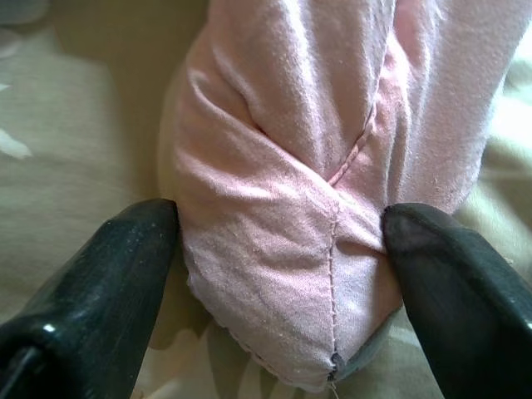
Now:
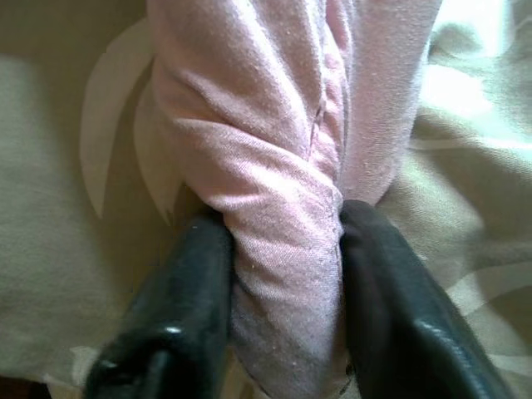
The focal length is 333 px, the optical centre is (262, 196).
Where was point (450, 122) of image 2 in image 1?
[519, 154]
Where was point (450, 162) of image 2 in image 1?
[516, 193]
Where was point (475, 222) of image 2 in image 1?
out of view
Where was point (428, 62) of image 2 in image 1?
[500, 95]
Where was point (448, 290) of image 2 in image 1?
hidden
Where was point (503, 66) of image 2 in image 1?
out of view
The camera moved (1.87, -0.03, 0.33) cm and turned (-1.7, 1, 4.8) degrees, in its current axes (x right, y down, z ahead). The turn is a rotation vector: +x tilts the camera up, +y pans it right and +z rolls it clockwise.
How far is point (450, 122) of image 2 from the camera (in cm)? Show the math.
In image 1: (519, 154)
Lens distortion: small
With the camera's turn undone = (519, 154) rotated by (1.7, -1, -4.8) degrees = (506, 124)
Shift in x = 506 - 450 = 56 px
Pixels from centre = 506 - 262 = 244 px
Depth = (focal length * move right - pixels from centre * move ahead) / shift = (333 * 1.87 - 244 * 0.33) / 56 = (622.71 - 80.52) / 56 = 542.19 / 56 = 9.7 cm
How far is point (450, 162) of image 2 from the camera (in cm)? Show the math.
In image 1: (516, 193)
Lens distortion: small
With the camera's turn undone = (516, 193) rotated by (1.7, -1, -4.8) degrees = (506, 162)
Shift in x = 506 - 450 = 56 px
Pixels from centre = 506 - 262 = 244 px
Depth = (focal length * move right - pixels from centre * move ahead) / shift = (333 * 1.87 - 244 * 0.33) / 56 = (622.71 - 80.52) / 56 = 542.19 / 56 = 9.7 cm
